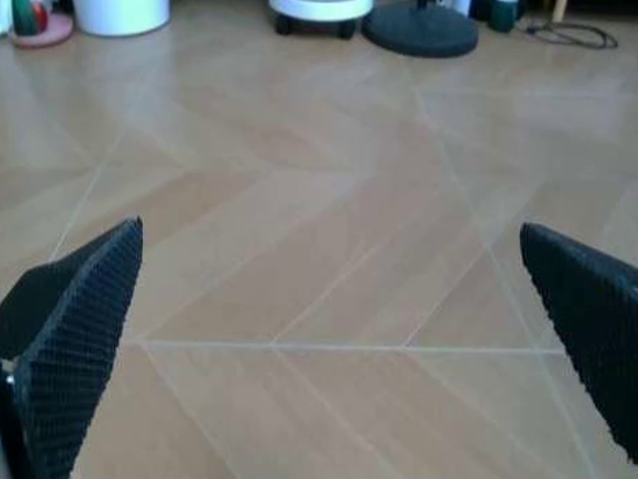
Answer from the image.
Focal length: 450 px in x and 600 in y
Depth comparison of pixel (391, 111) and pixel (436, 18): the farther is pixel (436, 18).
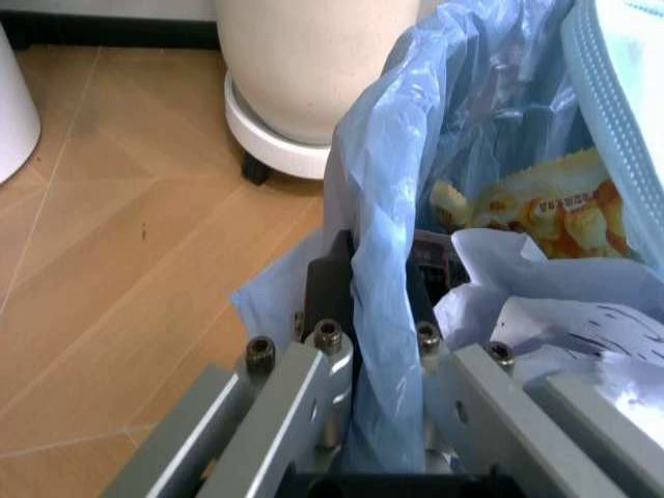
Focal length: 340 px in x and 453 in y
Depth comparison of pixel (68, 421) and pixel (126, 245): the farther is pixel (126, 245).
